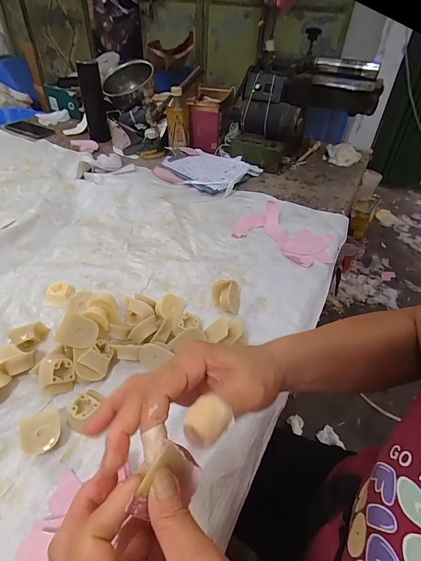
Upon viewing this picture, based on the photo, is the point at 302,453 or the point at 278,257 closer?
the point at 302,453

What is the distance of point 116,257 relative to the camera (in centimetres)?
61.6

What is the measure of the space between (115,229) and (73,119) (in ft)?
2.541

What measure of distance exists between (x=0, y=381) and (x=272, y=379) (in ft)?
1.169

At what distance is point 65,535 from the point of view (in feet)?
0.588

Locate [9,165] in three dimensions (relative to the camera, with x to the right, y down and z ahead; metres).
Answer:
(-0.552, -0.316, 0.880)

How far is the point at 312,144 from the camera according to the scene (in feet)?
3.400

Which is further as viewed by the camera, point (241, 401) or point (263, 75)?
point (263, 75)

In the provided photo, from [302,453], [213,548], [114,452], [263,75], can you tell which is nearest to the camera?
[213,548]

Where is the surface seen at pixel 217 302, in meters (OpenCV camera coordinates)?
(0.012, 0.037, 0.529)

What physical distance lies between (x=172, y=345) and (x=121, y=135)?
2.631ft

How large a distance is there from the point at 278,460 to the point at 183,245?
0.419 meters

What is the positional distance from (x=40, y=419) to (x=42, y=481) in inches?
2.53

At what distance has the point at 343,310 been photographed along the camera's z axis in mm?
1479

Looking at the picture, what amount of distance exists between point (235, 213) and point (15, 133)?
32.28 inches

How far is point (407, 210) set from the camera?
2215 mm

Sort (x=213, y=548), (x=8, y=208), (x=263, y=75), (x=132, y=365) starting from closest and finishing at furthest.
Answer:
(x=213, y=548), (x=132, y=365), (x=8, y=208), (x=263, y=75)

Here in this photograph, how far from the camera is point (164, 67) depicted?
217.9 centimetres

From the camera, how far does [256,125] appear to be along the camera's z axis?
0.912 meters

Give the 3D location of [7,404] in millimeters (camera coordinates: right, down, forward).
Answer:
(-252, 154, 398)

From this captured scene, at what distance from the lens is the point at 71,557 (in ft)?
0.514

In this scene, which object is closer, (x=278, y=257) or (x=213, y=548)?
(x=213, y=548)

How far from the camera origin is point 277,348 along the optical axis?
0.867ft
